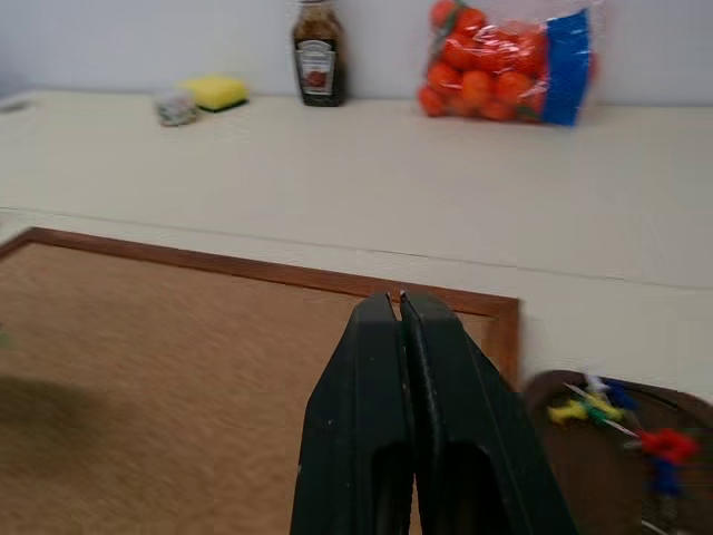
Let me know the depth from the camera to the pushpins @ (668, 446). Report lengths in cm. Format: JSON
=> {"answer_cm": 18.0}
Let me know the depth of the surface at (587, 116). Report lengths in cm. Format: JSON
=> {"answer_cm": 54.2}
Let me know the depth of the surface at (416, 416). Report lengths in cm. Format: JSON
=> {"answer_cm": 6.9}
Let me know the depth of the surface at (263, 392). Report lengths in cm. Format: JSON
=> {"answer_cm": 21.6}
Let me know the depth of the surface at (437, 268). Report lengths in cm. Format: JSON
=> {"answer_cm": 31.0}
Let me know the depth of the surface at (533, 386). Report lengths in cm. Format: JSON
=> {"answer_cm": 21.0}
